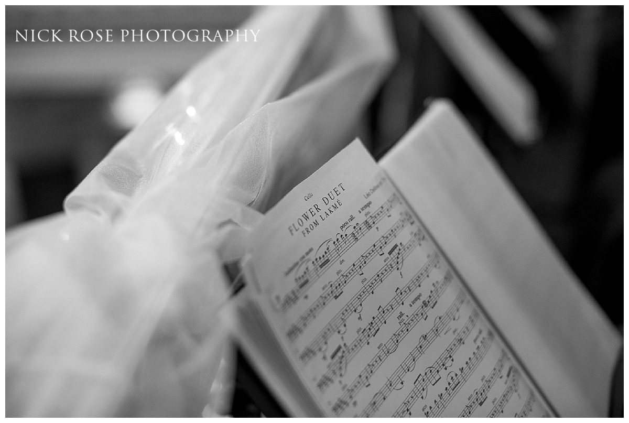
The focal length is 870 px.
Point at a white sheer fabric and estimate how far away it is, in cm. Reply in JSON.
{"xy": [182, 218], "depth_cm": 69.9}
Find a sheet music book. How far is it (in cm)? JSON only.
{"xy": [418, 293], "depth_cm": 82.5}
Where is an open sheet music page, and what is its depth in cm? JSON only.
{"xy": [379, 304], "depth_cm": 78.4}
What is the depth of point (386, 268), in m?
0.805
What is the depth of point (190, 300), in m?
0.674
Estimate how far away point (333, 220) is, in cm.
77.6
